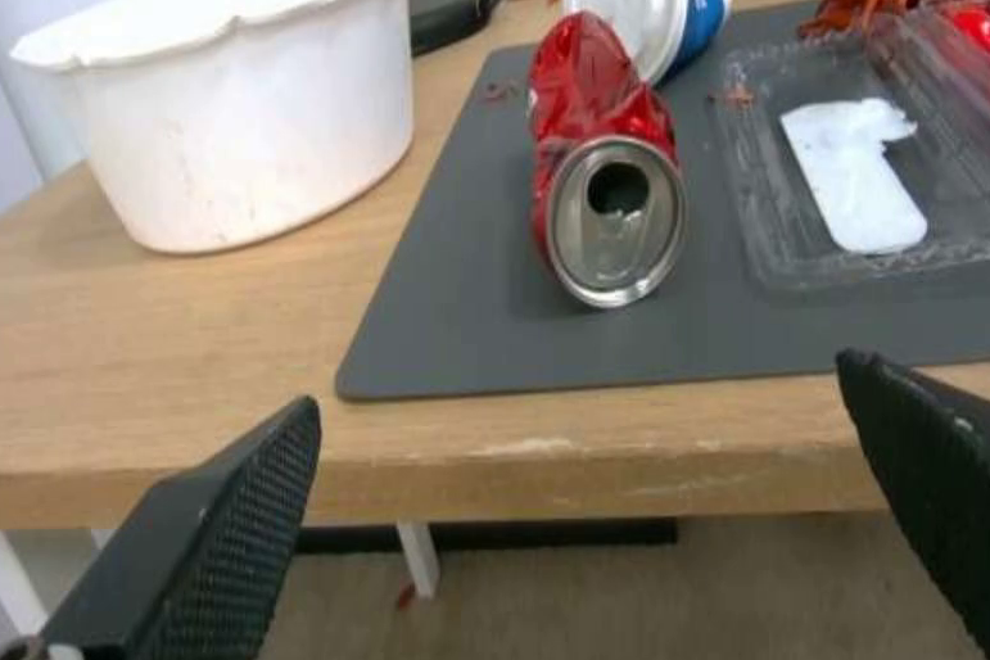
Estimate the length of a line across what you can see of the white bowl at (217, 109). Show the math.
True span ≈ 18.6 cm
Edges: (84, 150), (410, 51)
Span in the image = √((410 - 84)² + (150 - 51)²) = 341 px
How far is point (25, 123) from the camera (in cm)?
89.2
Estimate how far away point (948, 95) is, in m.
0.289
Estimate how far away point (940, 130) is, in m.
0.280
